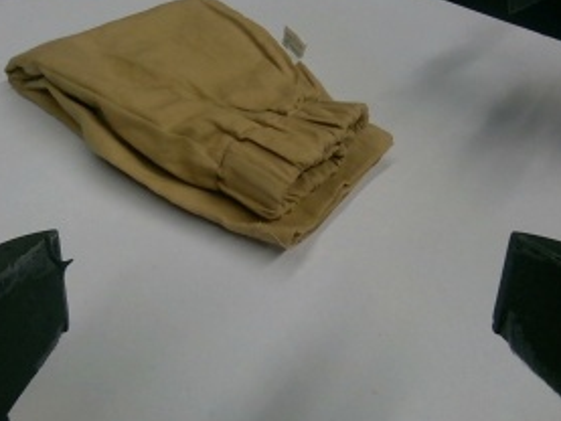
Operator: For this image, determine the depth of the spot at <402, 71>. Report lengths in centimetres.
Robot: 39 centimetres
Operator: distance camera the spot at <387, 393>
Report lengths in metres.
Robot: 0.19 metres
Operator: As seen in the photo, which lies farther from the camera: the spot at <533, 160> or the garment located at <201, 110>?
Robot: The spot at <533, 160>
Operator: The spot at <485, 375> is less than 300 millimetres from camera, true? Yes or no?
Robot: Yes
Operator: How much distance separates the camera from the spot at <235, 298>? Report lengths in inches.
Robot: 8 inches
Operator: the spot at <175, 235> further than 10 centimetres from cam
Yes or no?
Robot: Yes
